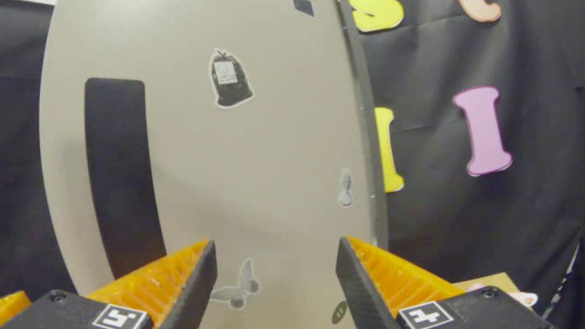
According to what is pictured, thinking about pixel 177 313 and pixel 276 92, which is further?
pixel 276 92

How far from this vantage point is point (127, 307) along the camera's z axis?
81 millimetres

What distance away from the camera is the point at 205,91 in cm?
19.0

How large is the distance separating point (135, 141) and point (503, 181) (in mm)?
1000

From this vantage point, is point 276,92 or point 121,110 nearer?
point 121,110

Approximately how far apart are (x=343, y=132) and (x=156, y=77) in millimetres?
239

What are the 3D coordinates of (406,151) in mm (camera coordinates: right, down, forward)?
(374, -39, 878)

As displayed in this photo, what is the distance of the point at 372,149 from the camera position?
38.9cm

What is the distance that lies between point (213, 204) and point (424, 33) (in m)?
0.973

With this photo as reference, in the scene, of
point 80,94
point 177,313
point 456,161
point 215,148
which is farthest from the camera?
point 456,161

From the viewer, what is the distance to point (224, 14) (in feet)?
0.670

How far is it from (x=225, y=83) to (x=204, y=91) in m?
0.022

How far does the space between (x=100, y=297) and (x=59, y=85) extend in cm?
12.2

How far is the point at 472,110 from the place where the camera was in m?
0.775

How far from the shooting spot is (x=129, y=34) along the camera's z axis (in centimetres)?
14.1

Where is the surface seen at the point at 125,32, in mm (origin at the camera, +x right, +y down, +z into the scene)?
(-105, -92, 138)

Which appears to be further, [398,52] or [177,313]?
[398,52]

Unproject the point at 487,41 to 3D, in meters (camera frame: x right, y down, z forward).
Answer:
(0.681, -0.440, 0.715)

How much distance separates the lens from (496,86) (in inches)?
28.65

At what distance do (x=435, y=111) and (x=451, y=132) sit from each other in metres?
0.095

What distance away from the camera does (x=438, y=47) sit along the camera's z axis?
80.1 cm

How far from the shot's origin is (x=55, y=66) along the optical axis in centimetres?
10.6

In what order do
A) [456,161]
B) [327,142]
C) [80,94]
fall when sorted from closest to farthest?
[80,94]
[327,142]
[456,161]
